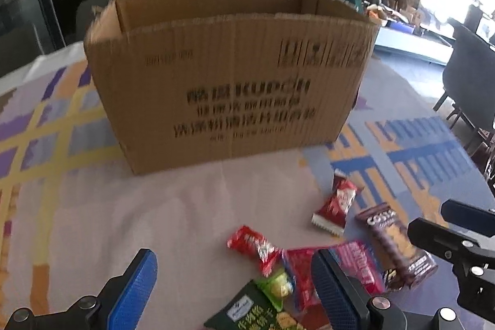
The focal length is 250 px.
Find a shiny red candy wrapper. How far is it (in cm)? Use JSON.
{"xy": [247, 241], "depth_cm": 19.7}
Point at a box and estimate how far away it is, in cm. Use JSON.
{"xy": [201, 72], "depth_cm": 16.7}
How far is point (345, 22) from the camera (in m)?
0.147
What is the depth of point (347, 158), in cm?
26.6
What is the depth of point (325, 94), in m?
0.208
